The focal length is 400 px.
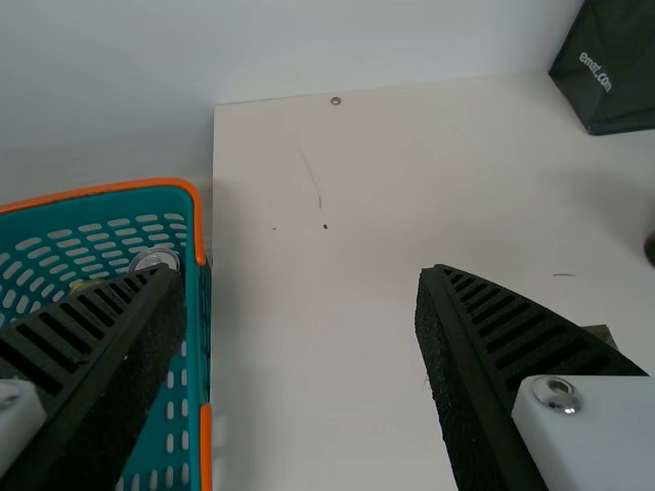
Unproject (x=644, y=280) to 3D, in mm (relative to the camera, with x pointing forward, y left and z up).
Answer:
(405, -325, -42)

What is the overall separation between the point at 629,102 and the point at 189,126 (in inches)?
22.56

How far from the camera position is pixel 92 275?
52.8 cm

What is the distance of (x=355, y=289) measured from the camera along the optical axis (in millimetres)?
410

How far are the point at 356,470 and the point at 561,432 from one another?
0.315m

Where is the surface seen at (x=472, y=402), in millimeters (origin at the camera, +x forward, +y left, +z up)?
(73, -27, -30)

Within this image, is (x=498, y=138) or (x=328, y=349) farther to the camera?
(x=498, y=138)

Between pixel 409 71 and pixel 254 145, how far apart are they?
0.777 ft

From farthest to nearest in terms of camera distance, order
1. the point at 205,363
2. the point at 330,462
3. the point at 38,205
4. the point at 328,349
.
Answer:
the point at 38,205 > the point at 328,349 > the point at 205,363 > the point at 330,462

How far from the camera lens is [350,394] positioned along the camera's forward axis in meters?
0.359

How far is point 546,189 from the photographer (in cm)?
46.6

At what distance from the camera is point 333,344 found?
38.3 cm

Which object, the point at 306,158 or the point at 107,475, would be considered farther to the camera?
the point at 306,158

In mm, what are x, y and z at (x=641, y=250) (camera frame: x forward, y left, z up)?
(422, -336, -11)

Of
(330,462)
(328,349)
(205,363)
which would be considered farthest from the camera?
(328,349)

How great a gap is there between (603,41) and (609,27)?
0.017 m

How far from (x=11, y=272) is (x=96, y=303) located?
18.54 inches

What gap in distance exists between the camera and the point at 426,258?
425 mm

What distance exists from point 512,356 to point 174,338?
0.086 m

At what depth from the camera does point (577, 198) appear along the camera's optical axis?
1.503 ft

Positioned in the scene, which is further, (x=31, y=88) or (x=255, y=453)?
(x=31, y=88)

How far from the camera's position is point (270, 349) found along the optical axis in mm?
382

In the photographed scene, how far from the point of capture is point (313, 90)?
553 mm
